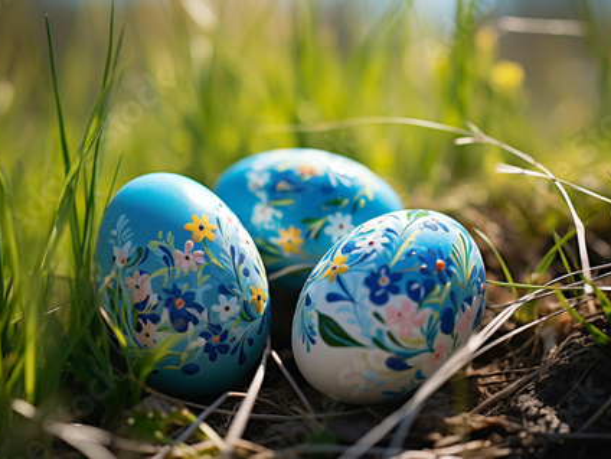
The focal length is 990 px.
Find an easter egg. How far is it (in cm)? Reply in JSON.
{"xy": [182, 283], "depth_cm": 24.5}
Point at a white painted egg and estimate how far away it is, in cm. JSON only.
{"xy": [388, 306], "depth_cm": 23.4}
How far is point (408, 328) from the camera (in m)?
0.233
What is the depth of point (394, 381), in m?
0.236
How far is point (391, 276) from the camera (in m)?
0.236
